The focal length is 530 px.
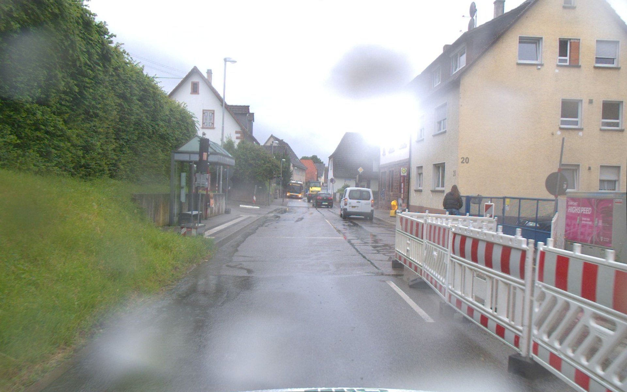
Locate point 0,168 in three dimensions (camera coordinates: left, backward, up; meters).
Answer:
(5.62, -9.32, 0.41)

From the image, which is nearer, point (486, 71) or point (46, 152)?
point (46, 152)

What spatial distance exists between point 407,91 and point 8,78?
32.6 meters

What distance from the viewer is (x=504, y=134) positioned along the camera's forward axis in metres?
24.4

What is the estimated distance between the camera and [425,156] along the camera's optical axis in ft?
100

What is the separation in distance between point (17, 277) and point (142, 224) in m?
5.89

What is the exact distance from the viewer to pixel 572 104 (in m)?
26.7

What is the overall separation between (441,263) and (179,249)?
17.7ft

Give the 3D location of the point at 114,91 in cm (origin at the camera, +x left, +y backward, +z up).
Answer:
(643, -1664, 304)

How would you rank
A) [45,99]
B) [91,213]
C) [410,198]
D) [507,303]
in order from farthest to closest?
[410,198] > [45,99] > [91,213] > [507,303]

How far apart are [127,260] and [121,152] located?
11761 millimetres

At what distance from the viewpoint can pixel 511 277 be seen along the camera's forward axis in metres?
5.07

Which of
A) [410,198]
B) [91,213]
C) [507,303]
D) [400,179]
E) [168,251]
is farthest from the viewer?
[400,179]

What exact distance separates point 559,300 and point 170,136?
21740 millimetres

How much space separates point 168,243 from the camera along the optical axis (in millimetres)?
10537

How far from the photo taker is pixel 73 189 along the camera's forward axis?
1147 cm

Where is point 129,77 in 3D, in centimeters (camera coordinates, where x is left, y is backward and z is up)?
(641, -1786, 372)

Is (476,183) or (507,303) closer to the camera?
(507,303)

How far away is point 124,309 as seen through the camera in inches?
258

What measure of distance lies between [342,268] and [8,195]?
602 centimetres

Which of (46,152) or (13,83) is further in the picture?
(46,152)

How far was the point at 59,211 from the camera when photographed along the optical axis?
8444 mm

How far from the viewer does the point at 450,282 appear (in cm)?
678
